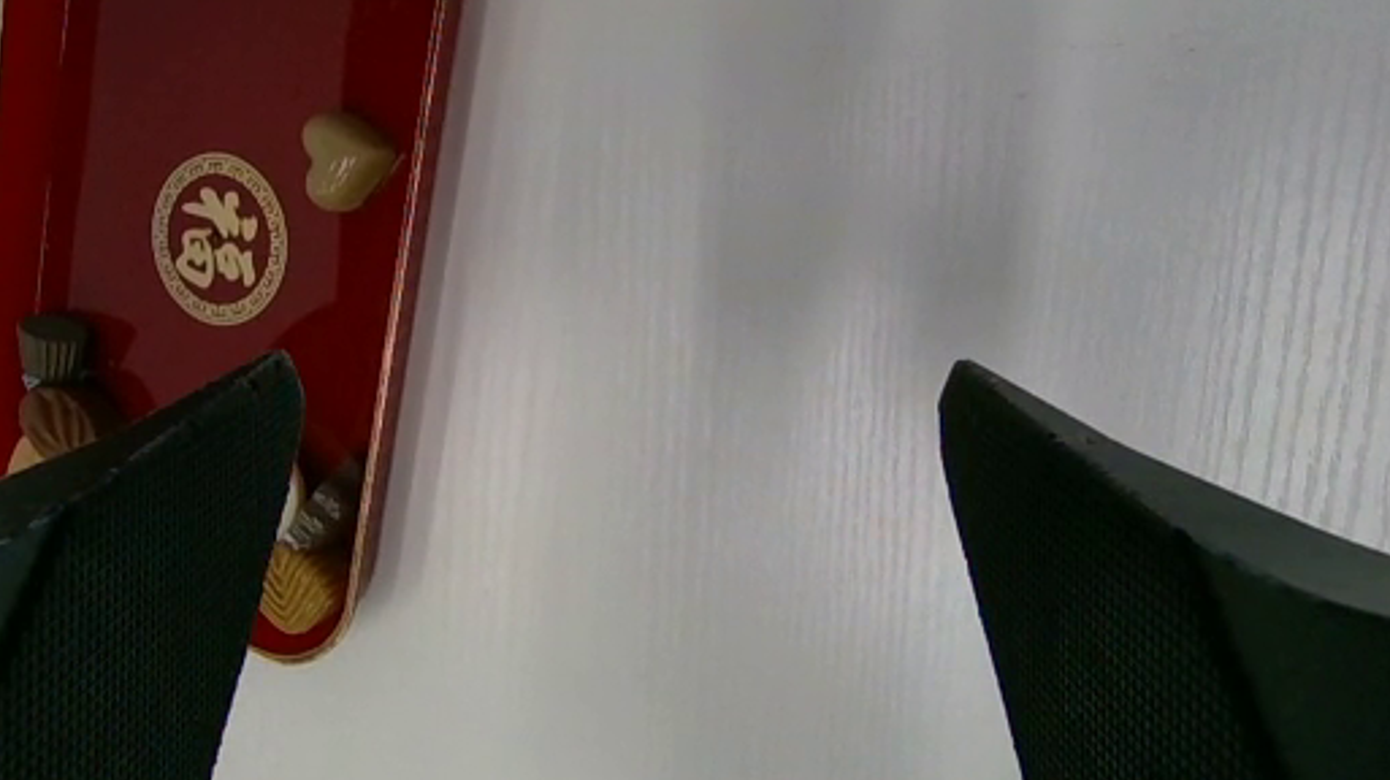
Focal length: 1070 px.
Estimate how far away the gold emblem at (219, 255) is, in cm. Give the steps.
Real span ≈ 5.5 cm
Edges: (219, 153), (219, 323)
Span in pixels = 323 - 153 = 170 px
Depth = focal length * real span / span in pixels = 1070 * 5.5 / 170 = 34.6 cm
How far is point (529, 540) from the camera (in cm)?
30.9
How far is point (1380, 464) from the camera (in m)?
0.230
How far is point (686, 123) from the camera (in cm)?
28.1
